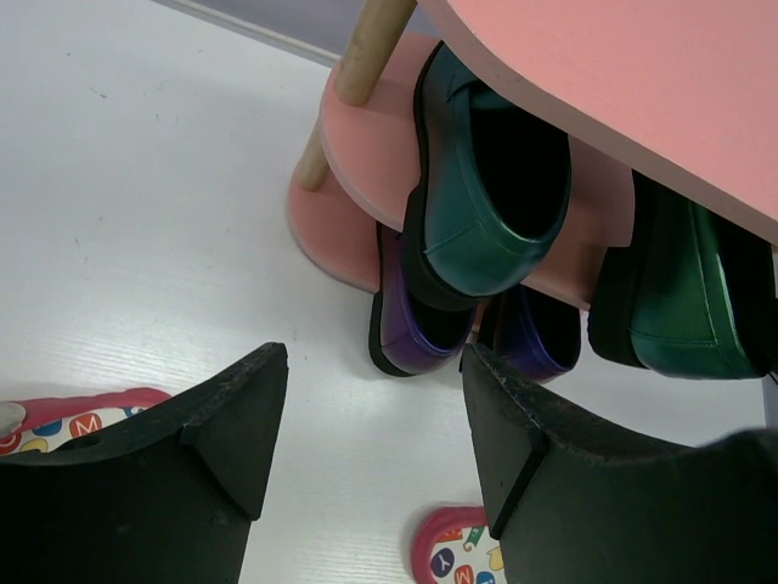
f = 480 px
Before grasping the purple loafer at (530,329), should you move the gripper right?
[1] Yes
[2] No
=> 1
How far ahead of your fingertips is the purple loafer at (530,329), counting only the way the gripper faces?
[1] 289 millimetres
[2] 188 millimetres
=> 2
